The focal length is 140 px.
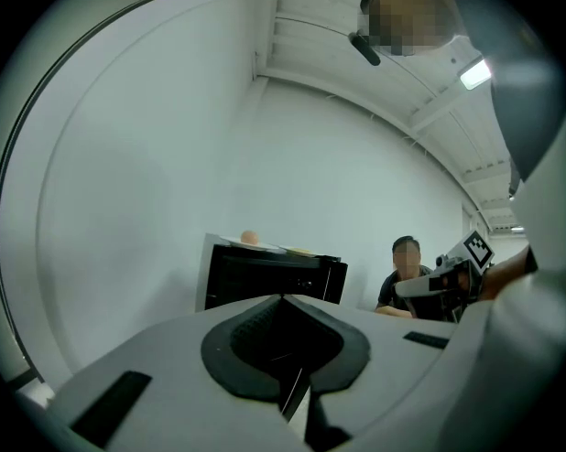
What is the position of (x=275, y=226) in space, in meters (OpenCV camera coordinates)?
(-0.059, 0.003, 1.039)

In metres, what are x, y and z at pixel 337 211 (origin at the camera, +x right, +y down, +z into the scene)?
(0.464, -0.121, 1.132)

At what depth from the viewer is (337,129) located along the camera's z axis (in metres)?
1.189

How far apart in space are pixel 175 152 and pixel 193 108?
0.255m

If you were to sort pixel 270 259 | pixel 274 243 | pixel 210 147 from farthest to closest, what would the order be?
pixel 274 243
pixel 210 147
pixel 270 259

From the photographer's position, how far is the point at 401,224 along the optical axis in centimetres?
125.6

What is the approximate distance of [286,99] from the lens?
1.127 m

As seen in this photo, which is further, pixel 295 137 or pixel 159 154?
pixel 295 137

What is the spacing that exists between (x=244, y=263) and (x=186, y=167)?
0.643 metres

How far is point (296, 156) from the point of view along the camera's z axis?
109.7cm

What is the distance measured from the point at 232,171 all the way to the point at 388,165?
1.636 meters

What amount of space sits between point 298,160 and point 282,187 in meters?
0.280

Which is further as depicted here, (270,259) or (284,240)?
(284,240)

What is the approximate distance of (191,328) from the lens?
0.054m

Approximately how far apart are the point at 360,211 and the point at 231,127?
4.426 feet

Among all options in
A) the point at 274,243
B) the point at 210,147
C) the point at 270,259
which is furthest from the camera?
the point at 274,243

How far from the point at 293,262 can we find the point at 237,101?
1.365m

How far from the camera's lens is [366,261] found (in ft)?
3.805

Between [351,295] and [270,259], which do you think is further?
[351,295]

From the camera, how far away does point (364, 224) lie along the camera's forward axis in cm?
117.1

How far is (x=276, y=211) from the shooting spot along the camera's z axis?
1045 mm

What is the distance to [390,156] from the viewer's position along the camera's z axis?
4.244ft

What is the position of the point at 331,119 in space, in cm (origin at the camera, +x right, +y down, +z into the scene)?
(50.3, -110.8, 118.7)
